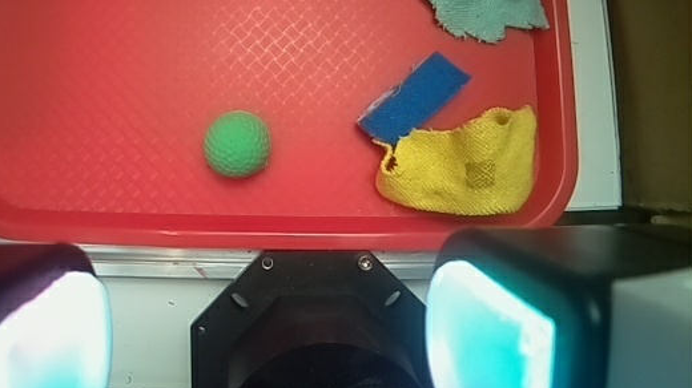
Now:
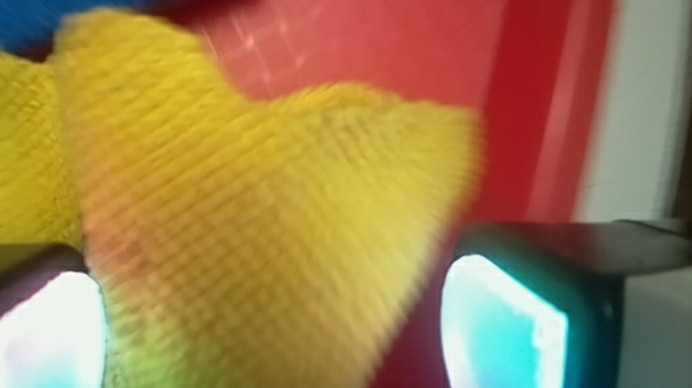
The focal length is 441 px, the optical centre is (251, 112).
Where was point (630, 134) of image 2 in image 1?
[596, 88]
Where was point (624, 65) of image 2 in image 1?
[586, 64]
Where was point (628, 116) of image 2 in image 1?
[593, 82]
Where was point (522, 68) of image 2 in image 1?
[548, 83]
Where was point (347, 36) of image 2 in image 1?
[489, 91]
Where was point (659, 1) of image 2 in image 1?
[594, 33]
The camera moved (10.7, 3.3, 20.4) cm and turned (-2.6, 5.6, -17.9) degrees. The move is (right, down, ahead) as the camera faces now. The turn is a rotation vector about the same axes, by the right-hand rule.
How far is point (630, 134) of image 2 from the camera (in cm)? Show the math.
Same point in image 1: (596, 88)
Lens distortion: too large to triangulate
Estimated depth ≈ 10.5 cm
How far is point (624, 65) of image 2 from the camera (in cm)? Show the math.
Same point in image 1: (586, 64)
Lens distortion: too large to triangulate
Estimated depth ≈ 10.7 cm
